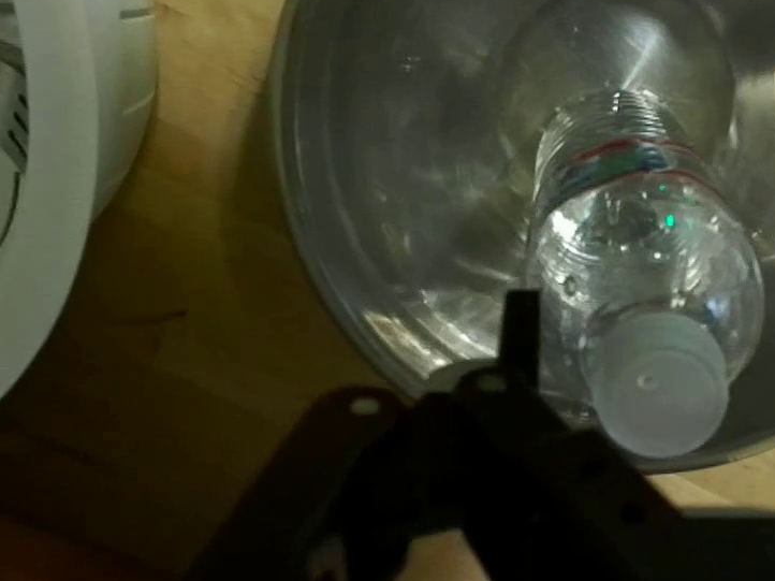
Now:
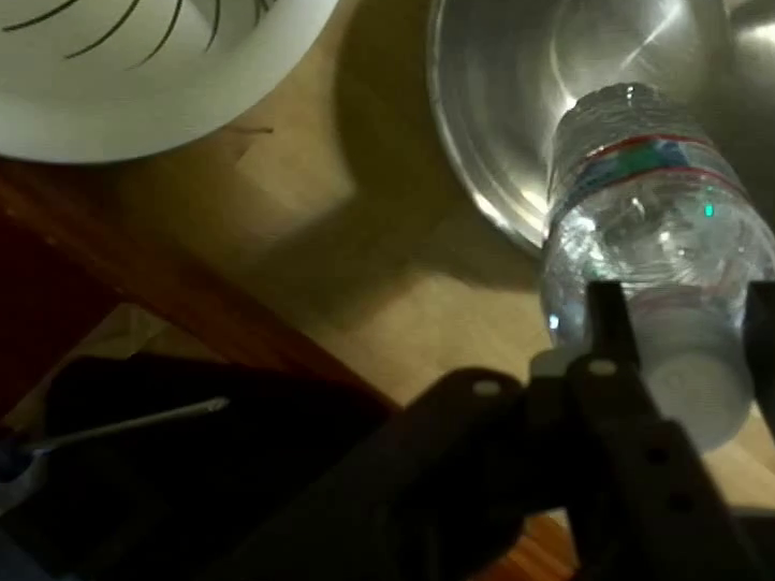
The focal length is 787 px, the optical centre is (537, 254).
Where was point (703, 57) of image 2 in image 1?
[702, 93]
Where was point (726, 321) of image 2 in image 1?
moved
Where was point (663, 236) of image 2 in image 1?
moved
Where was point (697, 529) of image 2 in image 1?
on the gripper
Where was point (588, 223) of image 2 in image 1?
moved
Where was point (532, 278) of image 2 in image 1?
hidden
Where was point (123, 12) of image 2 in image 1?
out of view
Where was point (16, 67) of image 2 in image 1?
out of view
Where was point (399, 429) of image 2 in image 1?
on the gripper
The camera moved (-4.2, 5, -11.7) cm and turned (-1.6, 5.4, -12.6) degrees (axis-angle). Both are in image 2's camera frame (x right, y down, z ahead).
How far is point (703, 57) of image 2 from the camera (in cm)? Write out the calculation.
Same point in image 1: (702, 93)
Lens distortion: small
With the camera's turn undone = (702, 93) rotated by (1.6, -5.4, 12.6) degrees = (660, 105)
Shift in y = 105 - 57 = 48 px
Pixels from centre = 105 - 254 = -149 px
Depth = (focal length * move down - pixels from centre * move ahead) / shift = (787 * 5 - (-149) * (-11.7)) / 48 = (3935 - 1743.3) / 48 = 2191.7 / 48 = 45.7 cm
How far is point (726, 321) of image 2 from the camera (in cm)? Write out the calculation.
Same point in image 1: it moved, so can't triangulate
Depth by eye ≈ 16.7 cm
